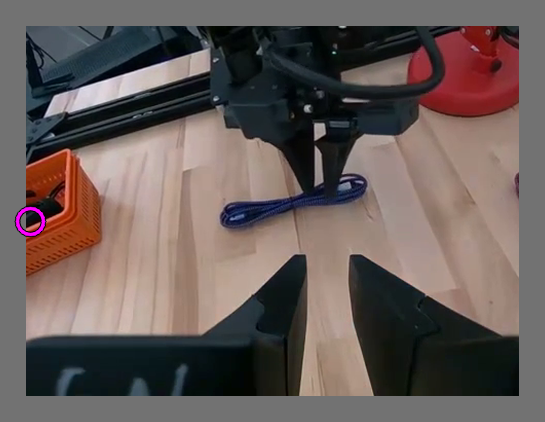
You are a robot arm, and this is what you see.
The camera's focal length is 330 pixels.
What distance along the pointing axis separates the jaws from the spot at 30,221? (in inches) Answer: 9.5
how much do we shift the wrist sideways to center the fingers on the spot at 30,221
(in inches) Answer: 12.2 to the left
